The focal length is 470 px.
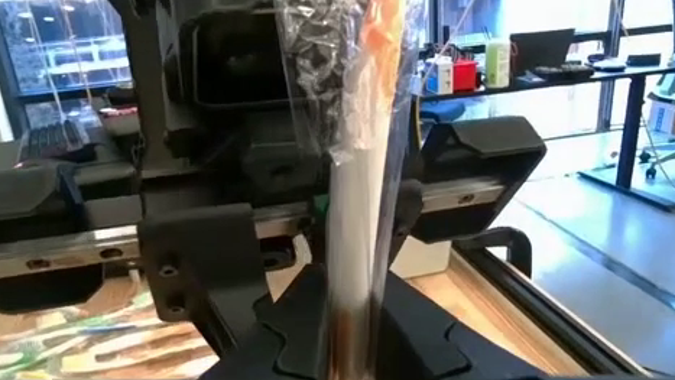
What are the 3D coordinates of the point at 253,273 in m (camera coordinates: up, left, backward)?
(-0.022, 0.022, -0.123)

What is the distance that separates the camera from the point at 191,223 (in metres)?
0.118

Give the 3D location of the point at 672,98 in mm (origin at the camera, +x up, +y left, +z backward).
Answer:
(577, -2123, -3117)

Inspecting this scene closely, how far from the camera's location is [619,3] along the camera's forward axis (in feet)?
12.453

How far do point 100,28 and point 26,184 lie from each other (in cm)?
364.6

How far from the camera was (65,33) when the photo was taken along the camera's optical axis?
3147 millimetres

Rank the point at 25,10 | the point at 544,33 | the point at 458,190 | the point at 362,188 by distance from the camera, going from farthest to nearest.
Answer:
the point at 25,10
the point at 544,33
the point at 458,190
the point at 362,188

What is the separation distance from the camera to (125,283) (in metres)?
0.585

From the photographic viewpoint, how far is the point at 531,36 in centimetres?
245.0

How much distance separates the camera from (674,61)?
8.518ft

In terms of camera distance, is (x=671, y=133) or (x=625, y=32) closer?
(x=671, y=133)

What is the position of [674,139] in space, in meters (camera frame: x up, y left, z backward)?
(0.352, -2.349, -3.429)

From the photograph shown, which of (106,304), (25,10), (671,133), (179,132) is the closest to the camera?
(179,132)

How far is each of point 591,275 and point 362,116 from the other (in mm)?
2413

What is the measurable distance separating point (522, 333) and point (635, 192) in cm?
300.7

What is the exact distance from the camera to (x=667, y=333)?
1.765 m

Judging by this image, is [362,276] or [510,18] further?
[510,18]

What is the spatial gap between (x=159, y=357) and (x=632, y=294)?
2130mm

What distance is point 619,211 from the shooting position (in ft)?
9.279

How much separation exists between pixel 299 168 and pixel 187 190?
0.034 m

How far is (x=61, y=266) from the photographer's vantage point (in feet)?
0.423

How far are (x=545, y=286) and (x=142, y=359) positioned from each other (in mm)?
2012

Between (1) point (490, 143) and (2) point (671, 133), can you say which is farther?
(2) point (671, 133)
